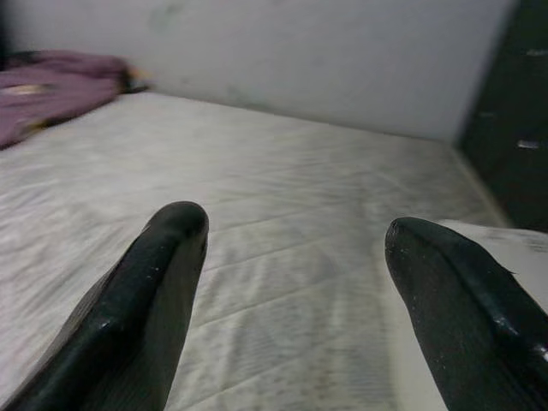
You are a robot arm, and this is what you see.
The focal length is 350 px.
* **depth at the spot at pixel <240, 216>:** 0.717 m.
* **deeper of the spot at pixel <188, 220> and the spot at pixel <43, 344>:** The spot at pixel <43, 344>.
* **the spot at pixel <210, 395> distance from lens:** 0.402 m.
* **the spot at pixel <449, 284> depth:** 0.070 m.
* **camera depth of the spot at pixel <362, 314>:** 0.535 m.
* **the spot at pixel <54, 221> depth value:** 0.641 m.
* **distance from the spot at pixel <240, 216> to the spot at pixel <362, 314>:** 0.310 m.
